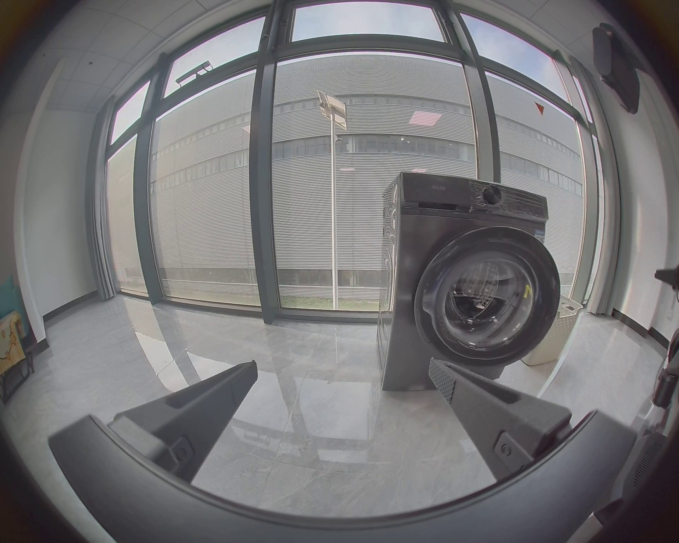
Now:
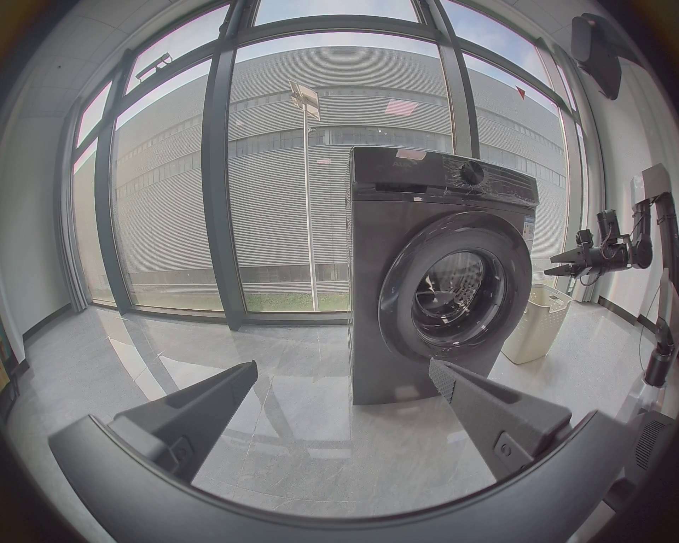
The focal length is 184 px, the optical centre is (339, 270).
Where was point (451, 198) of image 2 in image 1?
[475, 215]
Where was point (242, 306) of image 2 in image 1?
[276, 302]
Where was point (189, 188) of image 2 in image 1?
[233, 191]
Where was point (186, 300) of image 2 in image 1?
[222, 293]
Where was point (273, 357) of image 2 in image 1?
[307, 348]
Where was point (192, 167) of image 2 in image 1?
[236, 171]
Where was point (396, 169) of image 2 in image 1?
[434, 191]
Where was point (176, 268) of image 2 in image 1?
[214, 263]
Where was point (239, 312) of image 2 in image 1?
[274, 307]
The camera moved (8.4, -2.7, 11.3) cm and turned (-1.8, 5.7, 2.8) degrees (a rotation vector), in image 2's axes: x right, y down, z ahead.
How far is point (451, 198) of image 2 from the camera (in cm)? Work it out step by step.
Match in image 1: (475, 215)
Lens distortion: too large to triangulate
Depth by eye ~ 37.1 cm
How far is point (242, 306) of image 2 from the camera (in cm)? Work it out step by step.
Match in image 1: (276, 302)
Lens distortion: too large to triangulate
Depth by eye ~ 116.8 cm
